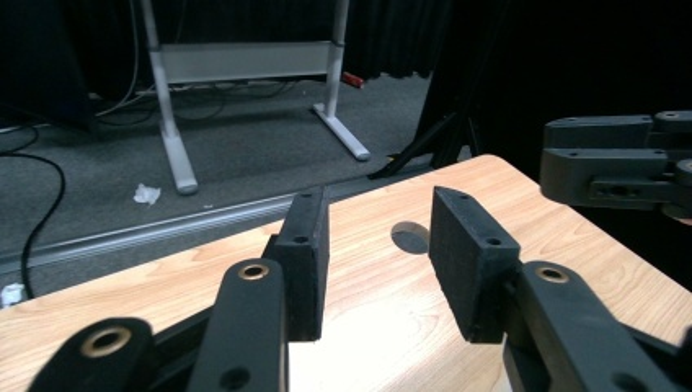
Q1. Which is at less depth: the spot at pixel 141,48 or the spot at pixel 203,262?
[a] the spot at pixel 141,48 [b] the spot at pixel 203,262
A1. b

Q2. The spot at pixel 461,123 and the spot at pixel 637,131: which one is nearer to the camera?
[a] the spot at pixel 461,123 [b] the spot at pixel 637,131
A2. b

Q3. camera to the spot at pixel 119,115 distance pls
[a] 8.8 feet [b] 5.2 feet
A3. b

